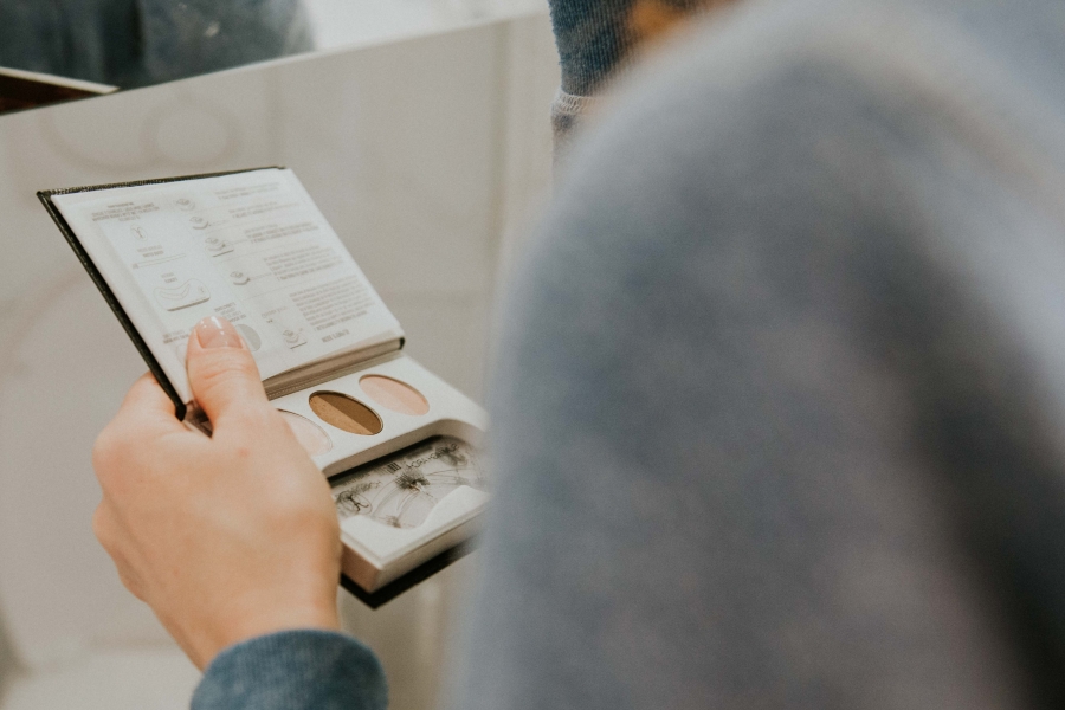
depth to the paper page at x=230, y=269	30 centimeters
the paper page at x=230, y=269 width across	8 centimeters
the peach blush pan at x=394, y=395 camera distance	32 centimeters
camera depth of the eyeshadow pan at x=346, y=413	30 centimeters
